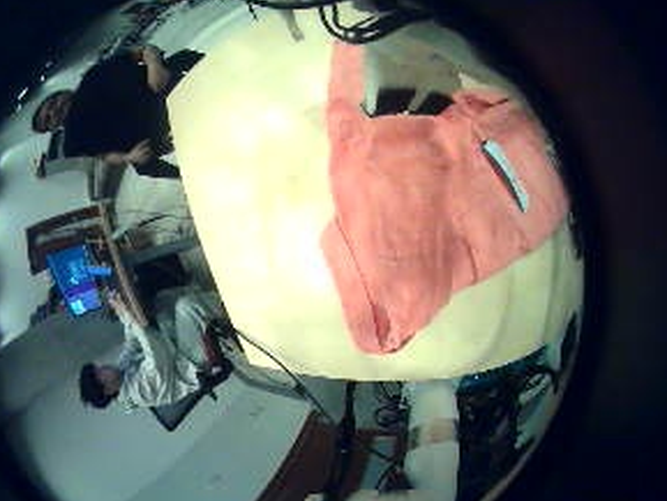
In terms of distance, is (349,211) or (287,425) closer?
(349,211)

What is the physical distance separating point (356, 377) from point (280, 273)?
246 mm

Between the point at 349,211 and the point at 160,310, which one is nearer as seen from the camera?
the point at 349,211

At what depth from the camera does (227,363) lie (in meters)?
0.860

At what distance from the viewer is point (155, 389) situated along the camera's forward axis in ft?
1.228

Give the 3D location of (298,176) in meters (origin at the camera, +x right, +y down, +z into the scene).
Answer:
(-0.042, -0.103, 0.232)

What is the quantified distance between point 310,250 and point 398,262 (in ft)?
0.464

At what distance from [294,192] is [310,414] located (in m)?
1.726

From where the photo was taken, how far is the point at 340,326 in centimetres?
26.9

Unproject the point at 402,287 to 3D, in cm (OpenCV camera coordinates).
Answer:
(5.8, 2.8, 14.3)

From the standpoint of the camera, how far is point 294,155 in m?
0.227

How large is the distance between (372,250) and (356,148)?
0.305ft

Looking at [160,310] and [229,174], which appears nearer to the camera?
[229,174]

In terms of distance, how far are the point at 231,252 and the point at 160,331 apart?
115.2 cm

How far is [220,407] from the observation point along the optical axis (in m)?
1.034

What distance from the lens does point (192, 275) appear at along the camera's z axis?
1.348 meters

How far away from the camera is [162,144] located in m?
0.531

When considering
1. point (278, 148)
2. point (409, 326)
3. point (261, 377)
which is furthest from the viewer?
point (261, 377)

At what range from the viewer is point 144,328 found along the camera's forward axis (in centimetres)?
44.6

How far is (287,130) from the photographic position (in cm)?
21.9

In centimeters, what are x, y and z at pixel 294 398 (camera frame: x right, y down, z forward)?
(-28.0, 144.0, 129.3)

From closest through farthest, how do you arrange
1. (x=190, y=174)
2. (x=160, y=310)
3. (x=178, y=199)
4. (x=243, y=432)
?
(x=190, y=174) → (x=160, y=310) → (x=243, y=432) → (x=178, y=199)

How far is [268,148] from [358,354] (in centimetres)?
35.9
